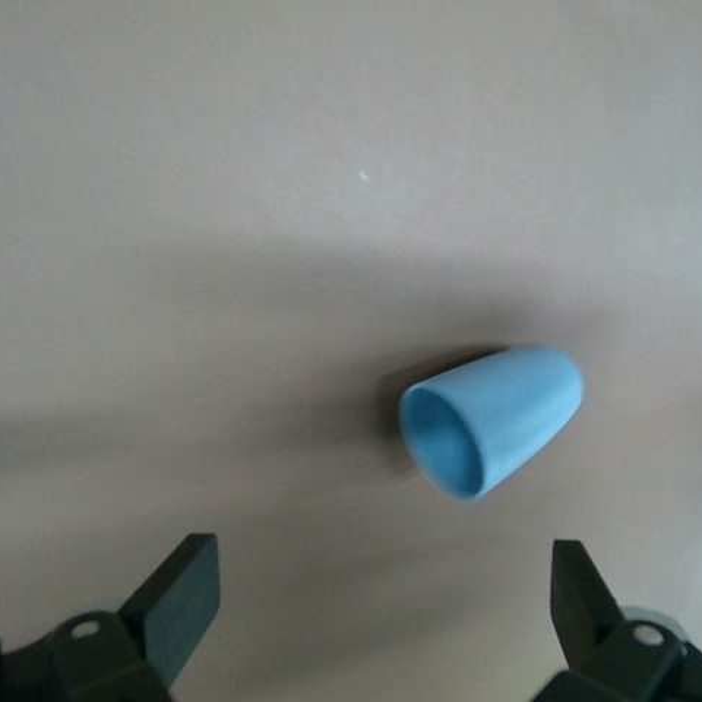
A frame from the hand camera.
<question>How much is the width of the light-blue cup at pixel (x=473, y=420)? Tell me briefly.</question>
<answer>The light-blue cup at pixel (x=473, y=420): about 2.7 inches.</answer>
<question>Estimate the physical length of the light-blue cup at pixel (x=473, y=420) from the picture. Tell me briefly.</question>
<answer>4.9 inches, roughly.</answer>
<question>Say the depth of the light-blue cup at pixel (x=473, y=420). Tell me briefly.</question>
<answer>Depth: 12.1 inches.</answer>
